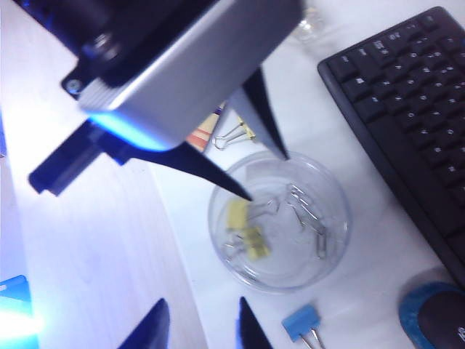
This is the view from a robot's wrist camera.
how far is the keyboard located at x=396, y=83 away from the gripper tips 29.2 cm
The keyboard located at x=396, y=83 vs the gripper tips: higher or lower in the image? higher
